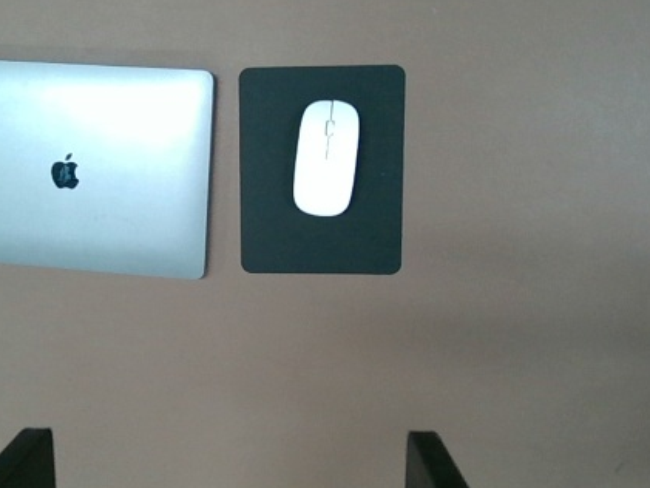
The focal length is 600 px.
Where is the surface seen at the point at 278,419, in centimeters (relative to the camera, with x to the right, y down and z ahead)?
(-5.1, 19.0, 64.8)

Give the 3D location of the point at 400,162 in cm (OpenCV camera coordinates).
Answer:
(7.4, -8.1, 60.6)

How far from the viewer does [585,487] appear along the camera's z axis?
2.176 feet

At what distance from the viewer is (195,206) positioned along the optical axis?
60.3cm

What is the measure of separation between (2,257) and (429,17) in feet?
1.659

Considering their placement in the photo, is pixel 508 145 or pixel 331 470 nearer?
pixel 508 145

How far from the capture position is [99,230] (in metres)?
0.606

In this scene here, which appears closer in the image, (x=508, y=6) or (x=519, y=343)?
(x=508, y=6)

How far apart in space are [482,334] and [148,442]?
379 millimetres

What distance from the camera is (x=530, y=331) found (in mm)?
636

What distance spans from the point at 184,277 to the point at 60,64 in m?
0.251

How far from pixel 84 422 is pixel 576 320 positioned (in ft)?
1.763

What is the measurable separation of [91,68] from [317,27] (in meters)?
0.230

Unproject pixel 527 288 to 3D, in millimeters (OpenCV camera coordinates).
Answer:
(203, 45, 629)

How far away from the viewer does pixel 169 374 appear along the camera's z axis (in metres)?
0.639

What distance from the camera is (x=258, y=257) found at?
0.619m

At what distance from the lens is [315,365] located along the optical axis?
639 millimetres

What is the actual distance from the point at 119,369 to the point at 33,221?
0.606 feet

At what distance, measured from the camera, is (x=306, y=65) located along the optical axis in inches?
23.26

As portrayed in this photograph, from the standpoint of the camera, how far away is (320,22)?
58.5cm
